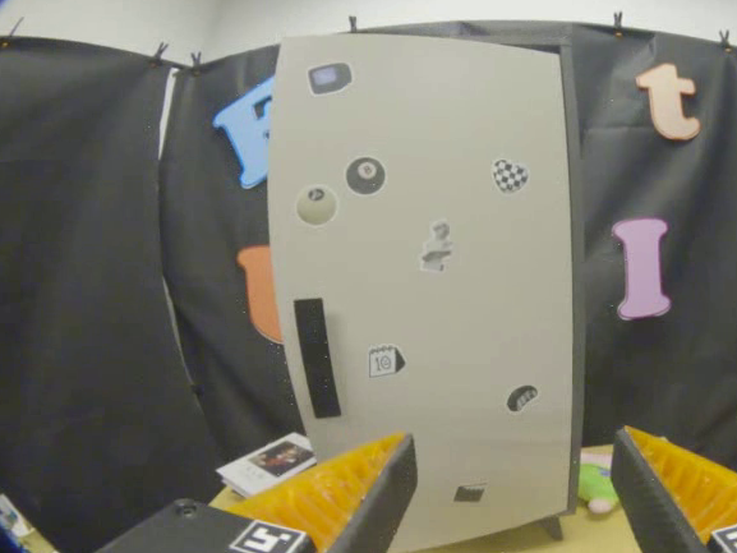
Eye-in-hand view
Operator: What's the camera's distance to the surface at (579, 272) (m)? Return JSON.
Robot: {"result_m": 0.453}
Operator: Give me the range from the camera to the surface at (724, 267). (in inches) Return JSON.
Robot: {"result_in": 31.9}
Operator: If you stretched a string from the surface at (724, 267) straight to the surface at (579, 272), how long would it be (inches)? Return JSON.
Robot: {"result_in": 30.0}
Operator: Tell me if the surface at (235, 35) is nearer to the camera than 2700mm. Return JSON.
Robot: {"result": true}
